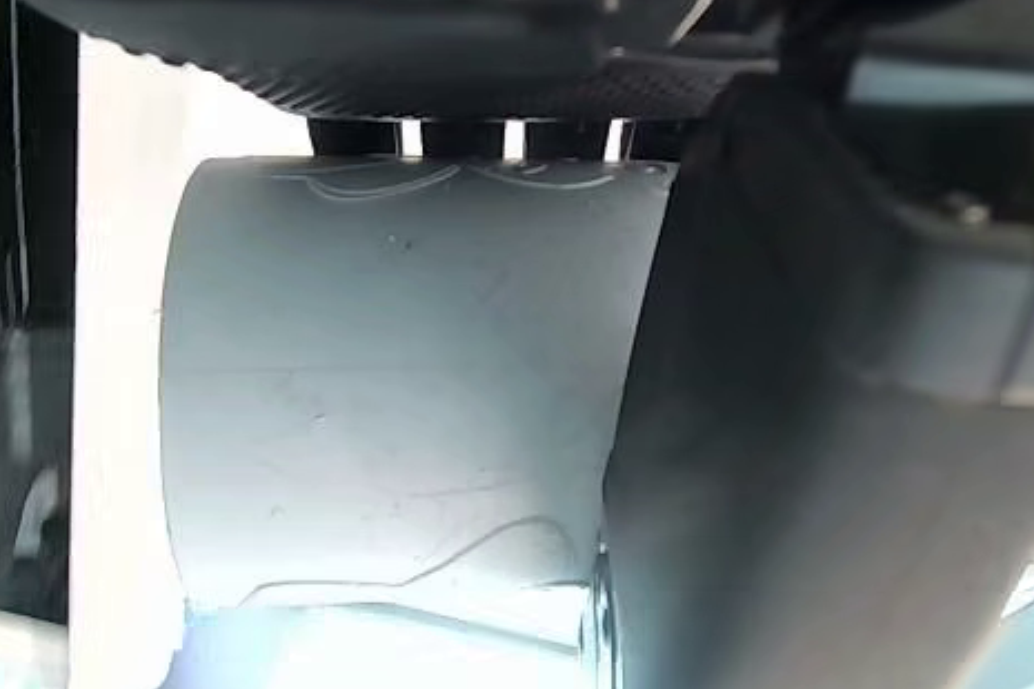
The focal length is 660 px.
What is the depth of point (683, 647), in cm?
6.2
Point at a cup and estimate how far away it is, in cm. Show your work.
Position in the image: (401, 383)
Endpoints: (415, 161), (415, 574)
Size in pixels = 574 − 161 = 413 px
Physical size ≈ 5.2 cm
Distance = focal length × physical size ÷ size in pixels = 660 × 5.2 ÷ 413 = 8.3 cm
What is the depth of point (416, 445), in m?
0.076
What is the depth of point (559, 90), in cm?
6.9
